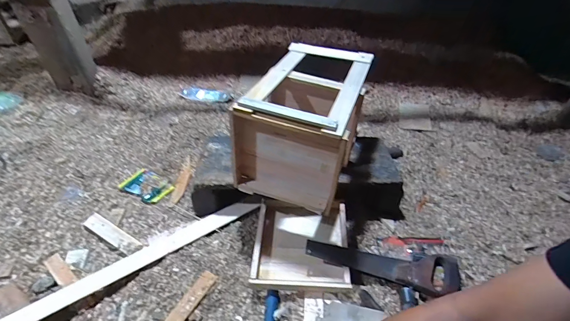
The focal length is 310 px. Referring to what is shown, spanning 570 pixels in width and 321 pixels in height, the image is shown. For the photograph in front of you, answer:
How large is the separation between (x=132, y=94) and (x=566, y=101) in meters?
1.67

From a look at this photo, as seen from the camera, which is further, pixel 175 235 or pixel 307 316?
pixel 175 235

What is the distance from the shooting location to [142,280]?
2.114 feet

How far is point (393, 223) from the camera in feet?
2.63

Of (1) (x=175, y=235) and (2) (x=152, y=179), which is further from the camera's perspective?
(2) (x=152, y=179)

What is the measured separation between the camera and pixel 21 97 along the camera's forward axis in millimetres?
1065

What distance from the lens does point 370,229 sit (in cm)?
77.9

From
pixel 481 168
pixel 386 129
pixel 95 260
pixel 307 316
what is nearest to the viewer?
pixel 307 316

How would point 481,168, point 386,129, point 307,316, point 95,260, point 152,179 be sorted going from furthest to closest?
point 386,129 > point 481,168 > point 152,179 > point 95,260 > point 307,316

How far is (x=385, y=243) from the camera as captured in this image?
746mm

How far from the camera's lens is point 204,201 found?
755mm

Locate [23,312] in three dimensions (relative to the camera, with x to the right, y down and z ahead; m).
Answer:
(-0.469, 0.273, 0.562)

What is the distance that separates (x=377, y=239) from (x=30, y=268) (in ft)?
2.52

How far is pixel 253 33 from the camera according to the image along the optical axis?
1225mm

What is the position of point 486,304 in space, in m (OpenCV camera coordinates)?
(0.177, 0.127, 0.275)

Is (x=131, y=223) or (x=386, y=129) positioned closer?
(x=131, y=223)

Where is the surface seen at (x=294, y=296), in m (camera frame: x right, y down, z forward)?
(0.019, 0.279, 0.644)

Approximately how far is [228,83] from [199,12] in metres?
0.33

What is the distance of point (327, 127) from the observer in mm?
533

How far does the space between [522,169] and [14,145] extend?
156.3cm

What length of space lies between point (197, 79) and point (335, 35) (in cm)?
56.9

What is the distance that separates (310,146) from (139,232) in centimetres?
46.2

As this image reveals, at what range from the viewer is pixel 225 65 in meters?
1.26
